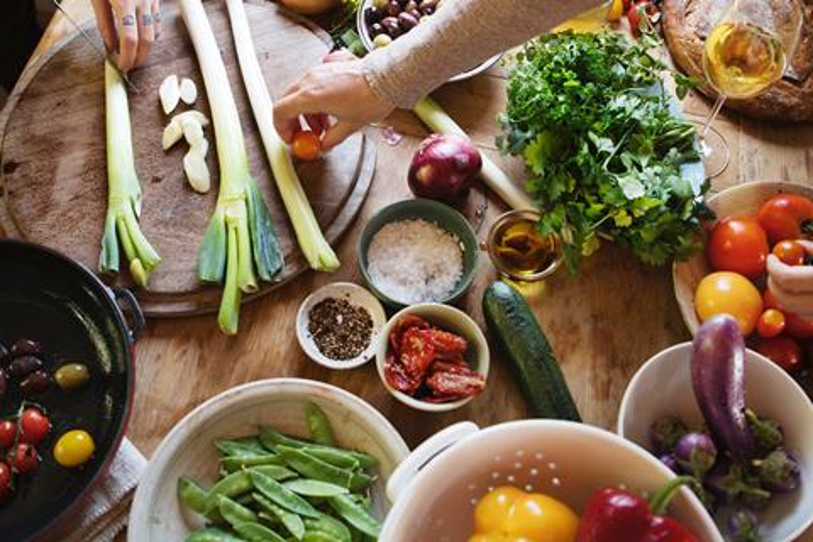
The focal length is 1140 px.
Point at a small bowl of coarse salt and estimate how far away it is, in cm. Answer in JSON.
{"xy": [419, 253], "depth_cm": 118.8}
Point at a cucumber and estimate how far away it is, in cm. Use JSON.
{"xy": [527, 353], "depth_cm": 111.3}
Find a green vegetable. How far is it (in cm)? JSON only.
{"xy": [603, 146], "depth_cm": 116.8}
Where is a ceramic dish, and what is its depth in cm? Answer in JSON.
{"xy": [432, 217], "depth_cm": 120.8}
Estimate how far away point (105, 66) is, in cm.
129.6
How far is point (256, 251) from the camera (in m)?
1.179
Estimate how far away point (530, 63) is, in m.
1.238
